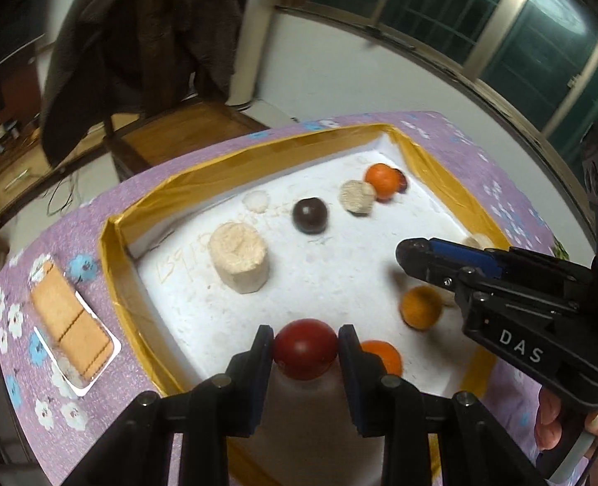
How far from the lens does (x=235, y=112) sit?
0.77 metres

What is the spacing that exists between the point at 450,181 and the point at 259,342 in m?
0.27

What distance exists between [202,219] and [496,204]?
1.485ft

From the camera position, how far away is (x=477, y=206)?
0.24 metres

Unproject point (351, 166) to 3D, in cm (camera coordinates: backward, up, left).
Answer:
(-25.9, 8.2, -5.5)

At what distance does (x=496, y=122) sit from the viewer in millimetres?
827

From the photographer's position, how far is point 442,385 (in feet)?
0.47

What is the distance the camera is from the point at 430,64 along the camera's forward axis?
90.8 centimetres

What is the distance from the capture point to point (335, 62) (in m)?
1.25

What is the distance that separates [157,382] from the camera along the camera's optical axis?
7.8 cm

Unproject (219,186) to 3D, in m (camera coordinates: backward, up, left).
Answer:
(-0.172, 0.041, 0.056)

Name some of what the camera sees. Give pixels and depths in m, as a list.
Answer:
- round red fruit (305,348): 0.097 m

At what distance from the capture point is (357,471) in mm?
101

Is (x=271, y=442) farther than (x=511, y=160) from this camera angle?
No

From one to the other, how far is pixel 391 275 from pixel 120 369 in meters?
0.20

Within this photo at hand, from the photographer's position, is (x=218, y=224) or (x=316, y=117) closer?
(x=218, y=224)

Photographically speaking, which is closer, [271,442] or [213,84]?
[271,442]

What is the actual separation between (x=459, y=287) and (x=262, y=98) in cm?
213.1
